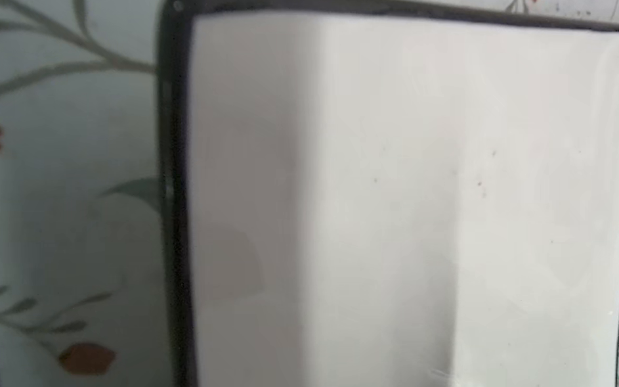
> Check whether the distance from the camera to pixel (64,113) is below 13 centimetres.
yes
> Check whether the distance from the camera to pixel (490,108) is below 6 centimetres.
no
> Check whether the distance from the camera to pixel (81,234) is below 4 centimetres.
no
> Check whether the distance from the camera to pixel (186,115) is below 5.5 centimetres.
no
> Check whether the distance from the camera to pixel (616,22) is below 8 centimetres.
no
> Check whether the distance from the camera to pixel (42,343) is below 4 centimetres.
no
